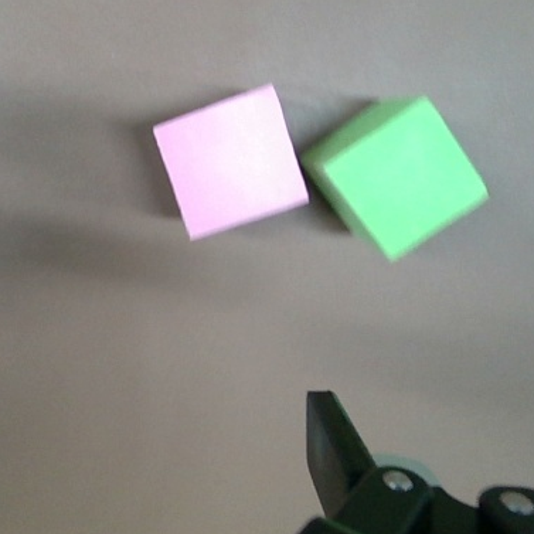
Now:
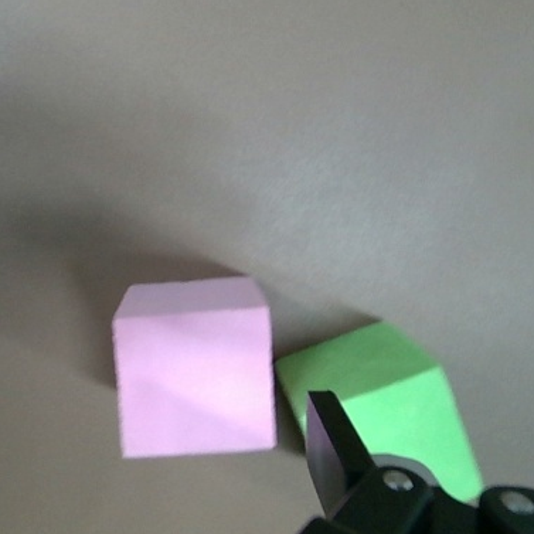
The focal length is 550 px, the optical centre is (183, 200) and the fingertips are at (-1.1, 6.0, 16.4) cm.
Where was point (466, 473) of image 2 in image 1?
[469, 177]
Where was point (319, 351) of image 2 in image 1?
[332, 135]
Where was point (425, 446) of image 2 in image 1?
[428, 167]
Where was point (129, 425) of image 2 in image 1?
[187, 211]
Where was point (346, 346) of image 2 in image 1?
[353, 123]
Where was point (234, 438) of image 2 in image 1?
[274, 198]
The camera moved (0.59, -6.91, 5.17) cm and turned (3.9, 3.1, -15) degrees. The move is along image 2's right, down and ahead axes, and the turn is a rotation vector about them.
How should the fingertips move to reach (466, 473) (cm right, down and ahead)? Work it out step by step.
Same point in image 1: (469, 177)
Lens distortion: small
With the camera's turn undone = (469, 177) rotated by (-3.9, -3.1, 15) degrees = (425, 284)
Disparity in y = 284 - 473 = -189 px
Pixels from centre = 284 - 200 = 84 px
Depth = (focal length * move down - pixels from centre * move ahead) / disparity = (550 * (-6.91) - 84 * 5.17) / (-189) = (-3800.5 - 434.28) / (-189) = -4234.78 / (-189) = 22.4 cm
Right of the camera: about 11.7 cm
Down from the camera: about 11.3 cm
Offset = (right, down, depth) - fingertips = (11.7, 11.3, 22.4) - (-1.1, 6.0, 16.4) = (12.8, 5.3, 6.0) cm
Between the fingers? no
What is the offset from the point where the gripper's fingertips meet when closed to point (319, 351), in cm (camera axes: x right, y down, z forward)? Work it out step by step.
Same point in image 1: (332, 135)
Lens distortion: small
With the camera's turn undone = (332, 135) rotated by (-3.9, -3.1, 15) degrees = (307, 209)
Disparity in y = 209 - 351 = -142 px
Pixels from centre = 209 - 200 = 9 px
Depth = (focal length * move down - pixels from centre * move ahead) / disparity = (550 * (-6.91) - 9 * 5.17) / (-142) = (-3800.5 - 46.53) / (-142) = -3847.03 / (-142) = 27.1 cm
Right of the camera = (x - centre x) * depth / focal length = (319 - 183) * 27.1 / 550 = 6.7 cm
Down from the camera = (y - centre y) * depth / focal length = (351 - 200) * 27.1 / 550 = 7.4 cm
Offset = (right, down, depth) - fingertips = (6.7, 7.4, 27.1) - (-1.1, 6.0, 16.4) = (7.8, 1.4, 10.7) cm
Between the fingers? no
